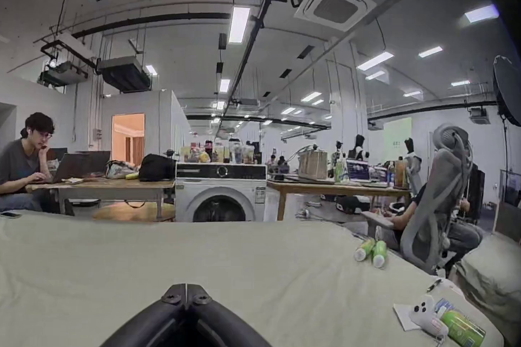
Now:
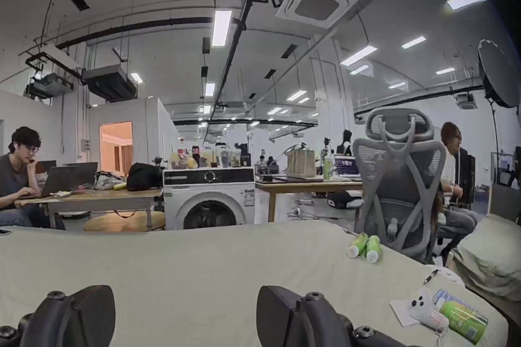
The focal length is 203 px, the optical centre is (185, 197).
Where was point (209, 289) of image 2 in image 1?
[217, 282]
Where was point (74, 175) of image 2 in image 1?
[87, 162]
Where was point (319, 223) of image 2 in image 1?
[327, 225]
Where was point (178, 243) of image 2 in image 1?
[187, 235]
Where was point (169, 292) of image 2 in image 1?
[177, 281]
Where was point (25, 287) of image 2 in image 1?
[33, 270]
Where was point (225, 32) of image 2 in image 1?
[242, 29]
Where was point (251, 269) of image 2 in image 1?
[259, 264]
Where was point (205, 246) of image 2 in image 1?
[214, 239]
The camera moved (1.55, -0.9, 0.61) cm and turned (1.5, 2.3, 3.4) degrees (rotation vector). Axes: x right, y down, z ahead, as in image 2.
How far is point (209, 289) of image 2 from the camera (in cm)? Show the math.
Same point in image 1: (217, 282)
Lens distortion: too large to triangulate
Estimated depth: about 46.9 cm
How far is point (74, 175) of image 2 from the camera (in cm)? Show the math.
Same point in image 1: (87, 162)
Lens distortion: too large to triangulate
Estimated depth: about 132.2 cm
